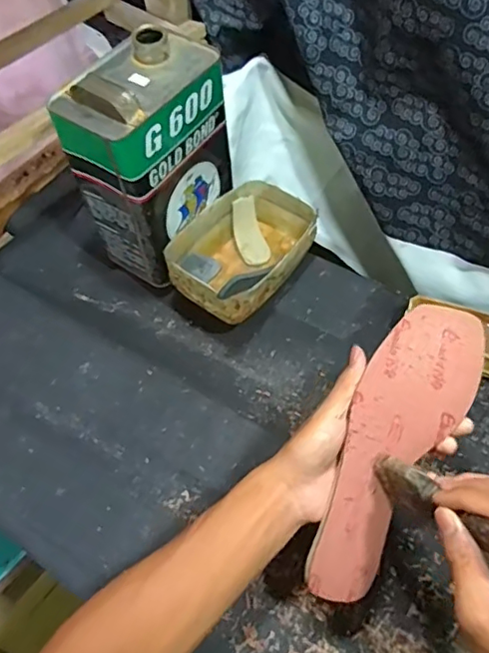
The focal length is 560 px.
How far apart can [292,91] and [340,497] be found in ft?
2.066

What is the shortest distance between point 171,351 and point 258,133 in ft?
1.309

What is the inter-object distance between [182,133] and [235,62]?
28.4 centimetres

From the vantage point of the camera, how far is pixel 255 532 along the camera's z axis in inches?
16.48

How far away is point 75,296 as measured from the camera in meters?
0.747

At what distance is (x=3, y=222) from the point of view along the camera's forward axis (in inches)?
31.82

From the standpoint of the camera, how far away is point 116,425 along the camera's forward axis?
0.609m

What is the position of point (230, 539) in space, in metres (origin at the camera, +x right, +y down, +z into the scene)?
(-0.010, 0.155, 0.417)

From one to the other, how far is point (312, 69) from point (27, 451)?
0.559 metres

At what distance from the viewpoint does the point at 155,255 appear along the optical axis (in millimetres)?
657

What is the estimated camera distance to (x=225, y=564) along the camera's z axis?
412 mm

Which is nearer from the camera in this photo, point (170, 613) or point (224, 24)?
point (170, 613)

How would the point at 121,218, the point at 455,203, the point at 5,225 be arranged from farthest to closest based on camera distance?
the point at 5,225 → the point at 455,203 → the point at 121,218

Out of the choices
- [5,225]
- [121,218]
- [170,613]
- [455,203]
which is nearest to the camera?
[170,613]

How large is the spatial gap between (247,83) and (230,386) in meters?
0.450

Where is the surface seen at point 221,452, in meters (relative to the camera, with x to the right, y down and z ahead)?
(-0.024, 0.128, 0.581)

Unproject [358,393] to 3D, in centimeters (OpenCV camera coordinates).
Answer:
(8.8, 5.2, 43.3)

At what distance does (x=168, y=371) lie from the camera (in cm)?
64.5

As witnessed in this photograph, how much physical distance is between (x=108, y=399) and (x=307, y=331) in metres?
0.240

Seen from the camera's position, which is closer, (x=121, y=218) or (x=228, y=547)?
(x=228, y=547)

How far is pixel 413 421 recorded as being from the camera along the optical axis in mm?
434

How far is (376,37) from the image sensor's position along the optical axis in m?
0.649

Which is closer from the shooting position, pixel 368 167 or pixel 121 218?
pixel 121 218
